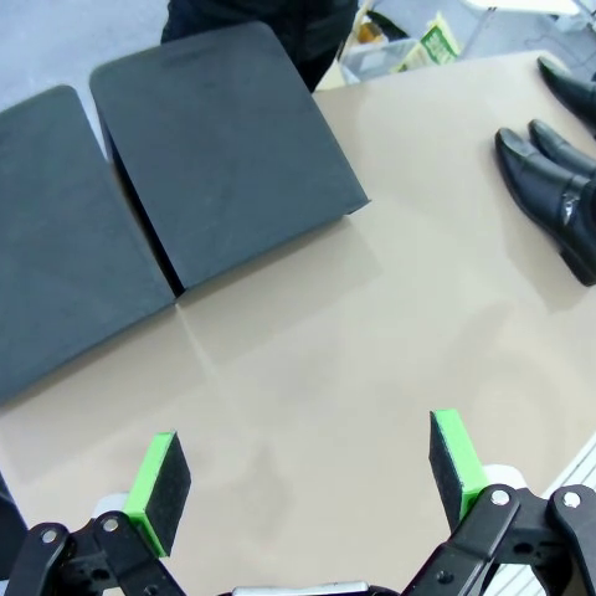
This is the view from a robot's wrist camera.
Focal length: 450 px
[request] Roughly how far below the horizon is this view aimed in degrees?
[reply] 67 deg
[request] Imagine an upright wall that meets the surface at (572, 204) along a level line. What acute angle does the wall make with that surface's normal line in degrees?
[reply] 55 deg
